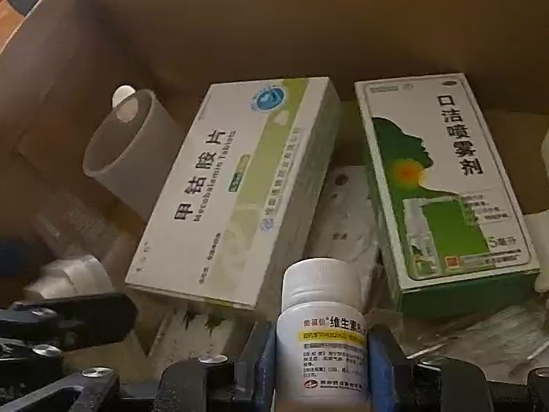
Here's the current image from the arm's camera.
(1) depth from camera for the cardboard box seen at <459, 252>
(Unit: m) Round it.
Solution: 0.20 m.
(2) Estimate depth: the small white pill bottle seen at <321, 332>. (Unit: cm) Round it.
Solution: 13 cm.
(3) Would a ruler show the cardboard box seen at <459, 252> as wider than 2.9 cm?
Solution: Yes.
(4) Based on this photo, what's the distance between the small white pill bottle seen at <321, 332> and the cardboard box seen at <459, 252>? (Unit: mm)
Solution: 87 mm.
